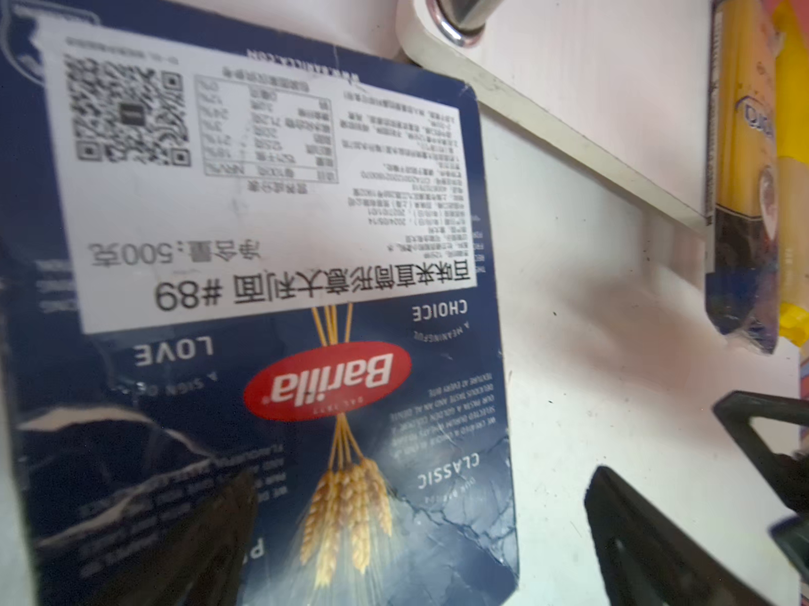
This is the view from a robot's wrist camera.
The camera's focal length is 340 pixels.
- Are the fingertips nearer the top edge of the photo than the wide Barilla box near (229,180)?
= no
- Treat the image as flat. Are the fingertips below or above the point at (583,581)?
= above
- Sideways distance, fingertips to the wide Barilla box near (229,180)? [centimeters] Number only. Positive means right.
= -5.0
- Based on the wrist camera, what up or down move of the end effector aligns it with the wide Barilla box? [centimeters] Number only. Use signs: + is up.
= +7.4
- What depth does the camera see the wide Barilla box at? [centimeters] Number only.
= 9.0
